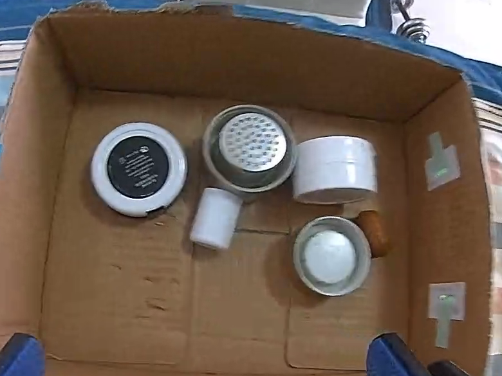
If the metal lid at pixel column 330, row 257 were pushed straight toward the small white cylinder at pixel column 215, row 218, which way would it move from the camera's view, right or left?
Options: right | left
Answer: left
To keep a napkin apart from the wide white tub at pixel column 334, row 168, which side of the photo, left or right, should it be placed on?
Options: left | right
Answer: left
In this photo, which edge of the metal lid at pixel column 330, row 257 faces toward the black lid at pixel column 138, row 168: right or left?
Options: left | right
Answer: left
To widen the gap between the small white cylinder at pixel column 215, row 218 and the black lid at pixel column 138, row 168 by moving only the small white cylinder at pixel column 215, row 218, should it be shoved right or left in the image?
Options: left | right
Answer: right
